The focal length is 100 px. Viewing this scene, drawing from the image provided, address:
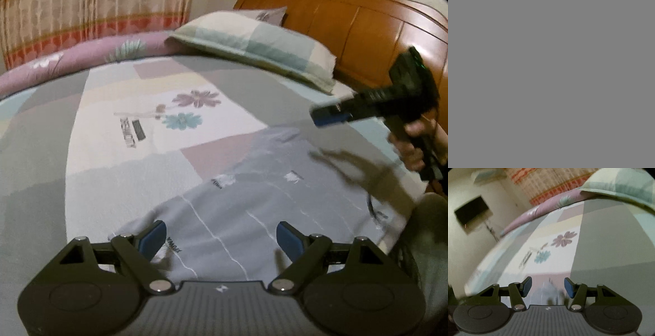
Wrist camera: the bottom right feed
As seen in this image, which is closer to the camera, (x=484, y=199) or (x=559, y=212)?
(x=559, y=212)

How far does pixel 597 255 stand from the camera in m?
0.22

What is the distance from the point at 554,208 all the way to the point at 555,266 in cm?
69.0

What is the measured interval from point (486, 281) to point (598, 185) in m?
0.93

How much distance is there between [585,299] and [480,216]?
220.9 cm

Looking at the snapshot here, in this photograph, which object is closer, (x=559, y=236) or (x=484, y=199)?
(x=559, y=236)

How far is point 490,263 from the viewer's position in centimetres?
70.5

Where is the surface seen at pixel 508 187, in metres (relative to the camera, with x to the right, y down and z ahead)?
(-1.189, -2.036, 2.089)

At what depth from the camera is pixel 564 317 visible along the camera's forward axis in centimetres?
4.7

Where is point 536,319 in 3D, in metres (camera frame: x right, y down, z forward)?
(-0.007, 0.036, 0.046)

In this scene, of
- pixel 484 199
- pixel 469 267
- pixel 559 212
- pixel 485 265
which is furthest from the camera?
pixel 484 199

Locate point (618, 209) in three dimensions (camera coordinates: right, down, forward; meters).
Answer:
(0.314, -0.213, 0.305)

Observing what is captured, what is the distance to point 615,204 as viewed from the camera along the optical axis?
348mm

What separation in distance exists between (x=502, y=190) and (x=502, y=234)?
5.722ft

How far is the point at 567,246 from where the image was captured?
32.2 cm

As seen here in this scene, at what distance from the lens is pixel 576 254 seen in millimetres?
269

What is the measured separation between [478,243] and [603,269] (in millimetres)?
1948

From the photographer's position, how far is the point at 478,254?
56.82 inches

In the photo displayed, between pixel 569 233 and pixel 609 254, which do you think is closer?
pixel 609 254

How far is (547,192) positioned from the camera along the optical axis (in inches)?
80.74

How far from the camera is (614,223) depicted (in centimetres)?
26.4

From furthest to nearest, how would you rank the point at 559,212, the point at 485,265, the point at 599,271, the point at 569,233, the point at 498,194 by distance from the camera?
the point at 498,194
the point at 485,265
the point at 559,212
the point at 569,233
the point at 599,271

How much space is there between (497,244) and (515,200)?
6.361 ft
